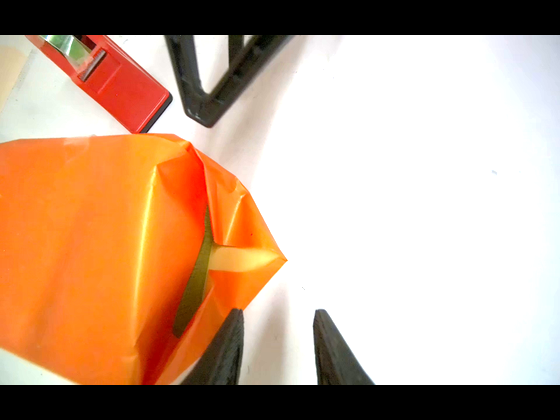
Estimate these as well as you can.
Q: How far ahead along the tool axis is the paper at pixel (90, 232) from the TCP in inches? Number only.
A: 1.6
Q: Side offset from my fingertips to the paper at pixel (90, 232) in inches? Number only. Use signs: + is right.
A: -4.5
